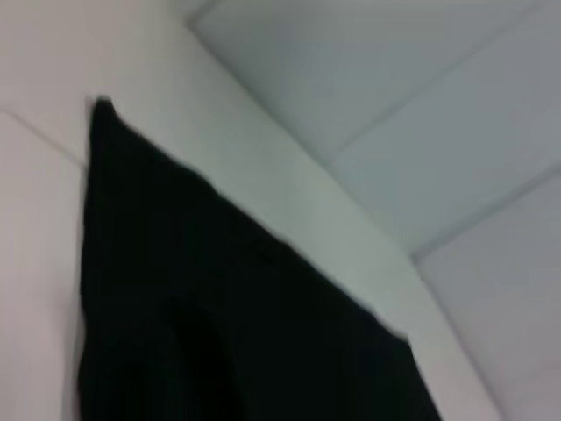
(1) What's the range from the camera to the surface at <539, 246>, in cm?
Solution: 104.3 centimetres
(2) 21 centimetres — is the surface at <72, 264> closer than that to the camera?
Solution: no
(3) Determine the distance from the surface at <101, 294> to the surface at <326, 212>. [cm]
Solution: 52.2 centimetres
